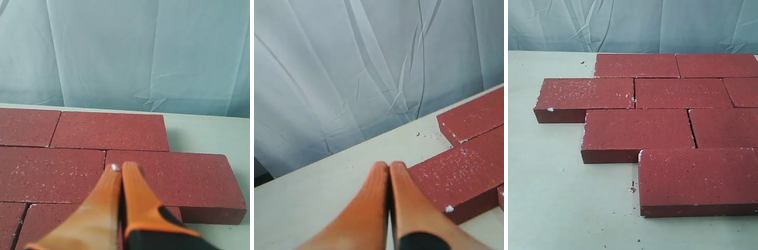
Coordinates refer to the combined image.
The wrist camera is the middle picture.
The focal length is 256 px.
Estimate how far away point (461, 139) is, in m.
0.536
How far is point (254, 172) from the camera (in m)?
0.804
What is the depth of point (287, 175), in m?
0.709
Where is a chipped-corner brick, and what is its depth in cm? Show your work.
Location: (465, 177)
Opposite edges: (469, 140), (497, 199)
Apparent size = √((497 - 469)² + (199 - 140)²) = 65 px
True size ≈ 12.5 cm
Depth = focal length · true size / apparent size = 256 · 12.5 / 65 = 49.2 cm
